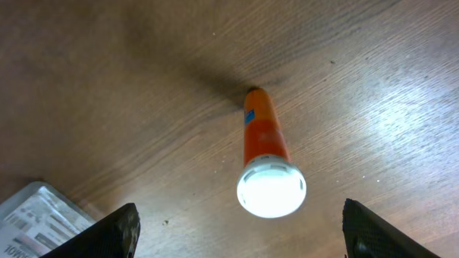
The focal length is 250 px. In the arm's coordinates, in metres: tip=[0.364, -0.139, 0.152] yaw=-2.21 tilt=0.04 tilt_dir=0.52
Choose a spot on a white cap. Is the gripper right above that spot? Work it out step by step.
White cap: pixel (271, 184)
Going straight down, the gripper lands at: (239, 96)
Offset right in the picture ~ 0.019 m
Offset up in the picture ~ -0.003 m
Picture right, in the arm's axes = (cos(yaw), sin(yaw)) = (cos(-2.21), sin(-2.21)) = (-0.597, -0.803)
Picture up, in the arm's axes = (-sin(yaw), cos(yaw)) = (0.803, -0.597)
Move = offset right * picture right + offset up * picture up = 0.019 * (-0.597, -0.803) + (-0.003) * (0.803, -0.597) = (-0.014, -0.013) m
Target = tip + move = (0.364, -0.139) + (-0.014, -0.013) = (0.350, -0.152) m
Length of the move = sqrt((-0.014)**2 + (-0.013)**2) = 0.019 m
Lined up (within 0.02 m)? 0.019 < 0.02, so yes
